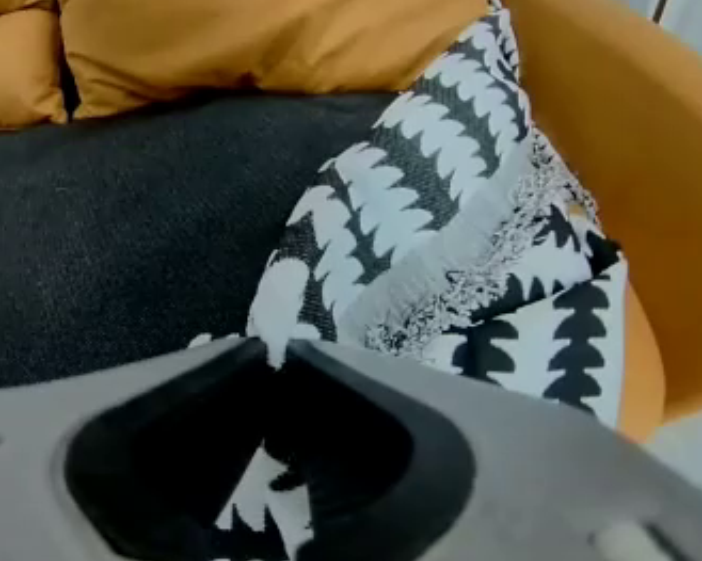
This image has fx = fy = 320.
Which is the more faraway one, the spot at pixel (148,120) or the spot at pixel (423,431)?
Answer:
spot at pixel (148,120)
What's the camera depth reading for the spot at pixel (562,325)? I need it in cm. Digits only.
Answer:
18.3
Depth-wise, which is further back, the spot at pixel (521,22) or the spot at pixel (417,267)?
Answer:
spot at pixel (521,22)
